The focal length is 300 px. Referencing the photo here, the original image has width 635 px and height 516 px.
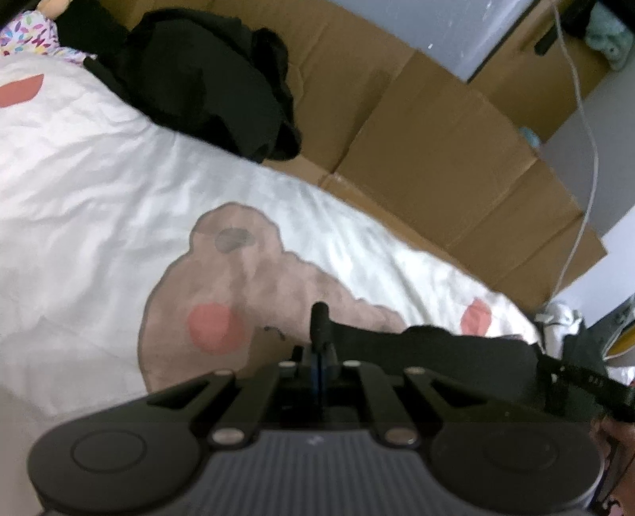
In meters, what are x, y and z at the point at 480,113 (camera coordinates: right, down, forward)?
(0.200, -0.203, 0.273)

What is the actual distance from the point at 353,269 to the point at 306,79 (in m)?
0.258

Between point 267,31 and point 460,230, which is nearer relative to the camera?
point 267,31

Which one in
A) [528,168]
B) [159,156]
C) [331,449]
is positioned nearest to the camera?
[331,449]

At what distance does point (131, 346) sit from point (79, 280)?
0.055 metres

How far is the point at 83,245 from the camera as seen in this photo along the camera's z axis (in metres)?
0.148

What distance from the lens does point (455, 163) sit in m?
0.330

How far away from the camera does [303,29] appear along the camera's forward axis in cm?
26.6

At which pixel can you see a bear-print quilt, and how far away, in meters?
(119, 191), 0.181 meters

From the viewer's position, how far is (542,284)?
392 mm

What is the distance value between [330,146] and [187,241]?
259 mm

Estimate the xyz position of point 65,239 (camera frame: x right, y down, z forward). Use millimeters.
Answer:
(-165, -27, 141)

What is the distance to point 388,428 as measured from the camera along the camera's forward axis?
0.060 meters

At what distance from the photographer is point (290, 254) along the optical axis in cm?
23.4

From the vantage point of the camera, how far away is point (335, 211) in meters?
0.290

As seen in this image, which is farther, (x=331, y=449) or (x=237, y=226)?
(x=237, y=226)

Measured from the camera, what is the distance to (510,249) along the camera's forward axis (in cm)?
38.0

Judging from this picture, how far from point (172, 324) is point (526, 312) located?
555mm
